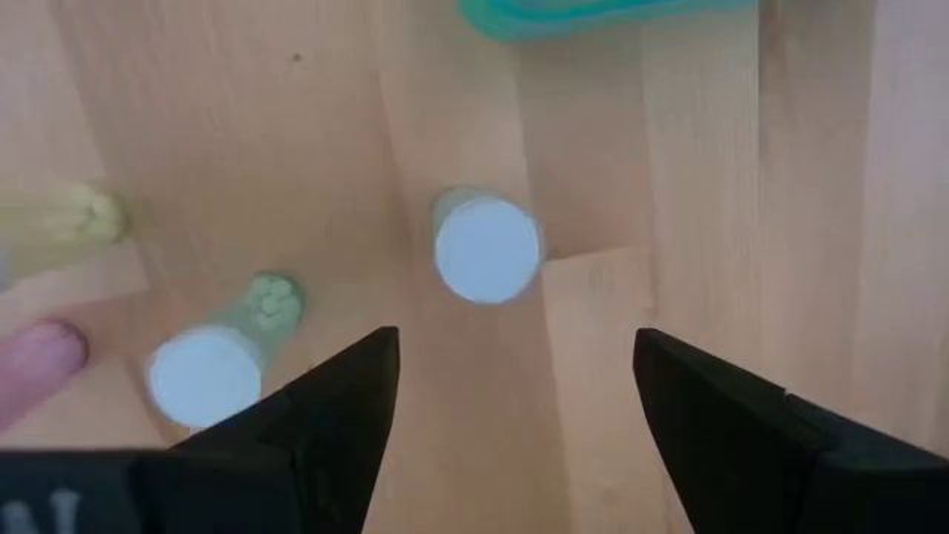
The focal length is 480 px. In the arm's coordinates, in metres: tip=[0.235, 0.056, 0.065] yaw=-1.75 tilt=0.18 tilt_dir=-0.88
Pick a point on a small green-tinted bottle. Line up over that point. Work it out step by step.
Small green-tinted bottle: pixel (487, 246)
Going straight down, the gripper lands at: (477, 272)
Gap right in the picture: about -0.006 m (as if seen from straight overhead; perspective puts the point's pixel right of the landing spot)
Gap up in the picture: about 0.022 m
Picture right, in the arm's axes = (cos(yaw), sin(yaw)) = (cos(-1.75), sin(-1.75)) = (-0.178, -0.984)
Picture up, in the arm's axes = (-sin(yaw), cos(yaw)) = (0.984, -0.178)
Move = gap right * picture right + gap up * picture up = -0.006 * (-0.178, -0.984) + 0.022 * (0.984, -0.178) = (0.023, 0.002) m
New position = tip + move = (0.235, 0.056) + (0.023, 0.002) = (0.258, 0.058) m
Length of the move = sqrt(0.023^2 + 0.002^2) = 0.023 m
Lined up before moving (within 0.02 m)? 0.023 >= 0.02, so no
